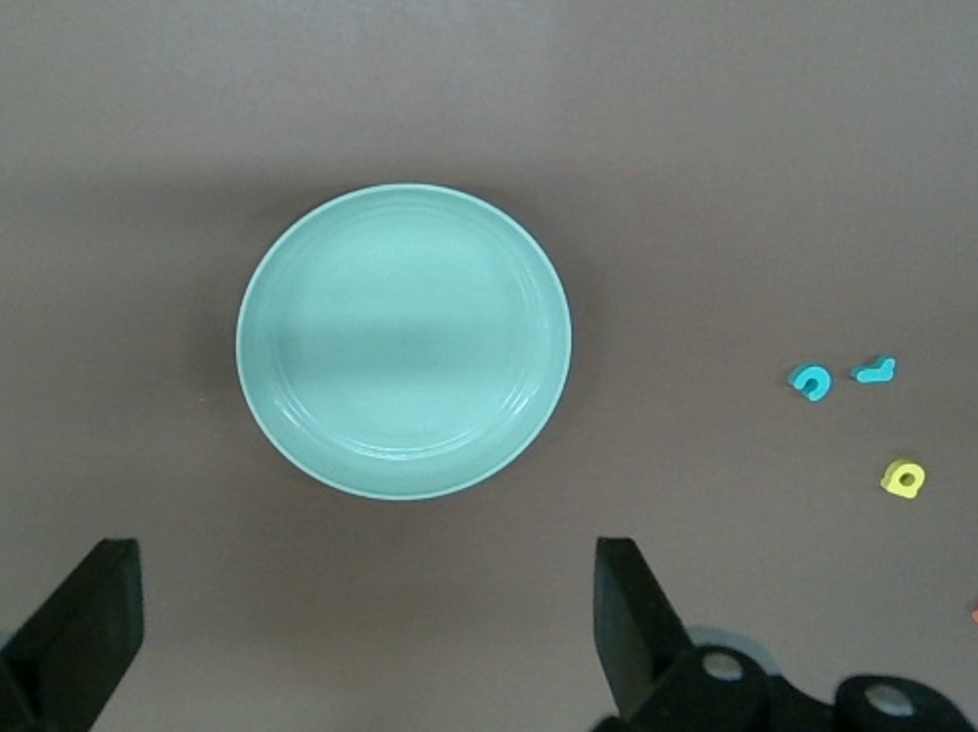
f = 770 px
range to the green plate at (405, 324) from gripper tips:
31.2 cm
